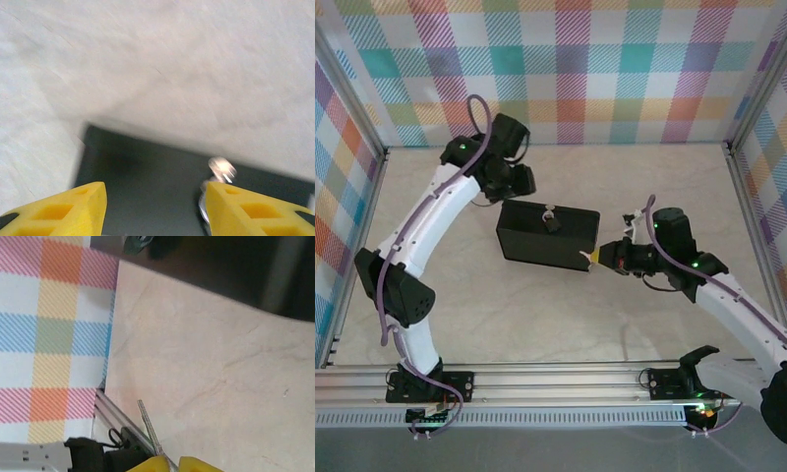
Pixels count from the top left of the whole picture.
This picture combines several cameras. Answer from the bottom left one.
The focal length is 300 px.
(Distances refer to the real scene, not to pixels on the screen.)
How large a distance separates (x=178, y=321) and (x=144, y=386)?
158 millimetres

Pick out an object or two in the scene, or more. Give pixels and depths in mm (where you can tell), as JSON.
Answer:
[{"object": "key", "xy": [151, 427]}, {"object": "dark box", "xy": [272, 239], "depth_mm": 87}]

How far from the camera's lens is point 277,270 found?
0.087 m

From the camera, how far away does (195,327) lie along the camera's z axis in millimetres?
423

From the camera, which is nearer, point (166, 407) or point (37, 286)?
point (166, 407)

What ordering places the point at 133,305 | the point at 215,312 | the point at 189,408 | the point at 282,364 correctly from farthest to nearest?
the point at 133,305, the point at 189,408, the point at 215,312, the point at 282,364

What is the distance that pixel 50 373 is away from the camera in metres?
0.750

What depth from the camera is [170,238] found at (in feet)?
0.456

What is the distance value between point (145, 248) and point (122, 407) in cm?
51.8

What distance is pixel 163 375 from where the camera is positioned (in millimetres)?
498

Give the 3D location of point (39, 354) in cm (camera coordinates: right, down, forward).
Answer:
(-28.3, 0.0, 73.0)

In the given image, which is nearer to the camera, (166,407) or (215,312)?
(215,312)

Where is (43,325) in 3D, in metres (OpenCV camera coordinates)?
(-0.269, -0.066, 0.721)

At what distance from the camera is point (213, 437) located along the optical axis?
1.237ft

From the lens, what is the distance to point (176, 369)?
18.17 inches

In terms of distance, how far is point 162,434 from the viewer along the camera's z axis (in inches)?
19.30

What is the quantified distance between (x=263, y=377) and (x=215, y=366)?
80 millimetres

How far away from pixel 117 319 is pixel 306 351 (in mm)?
495
